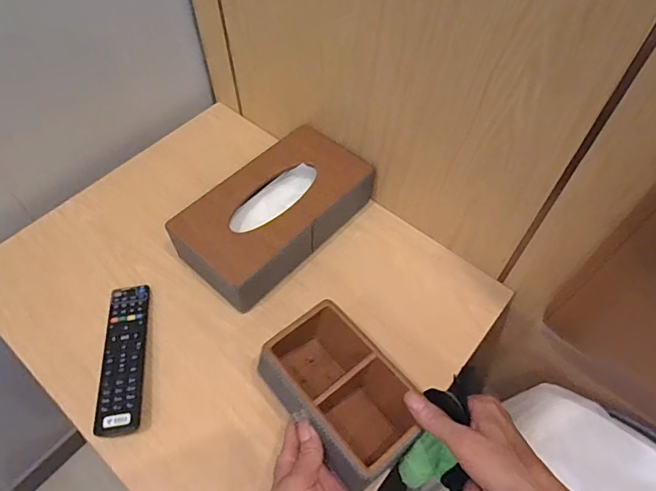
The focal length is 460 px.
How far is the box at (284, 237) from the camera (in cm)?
59.9
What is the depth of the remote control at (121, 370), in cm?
51.4
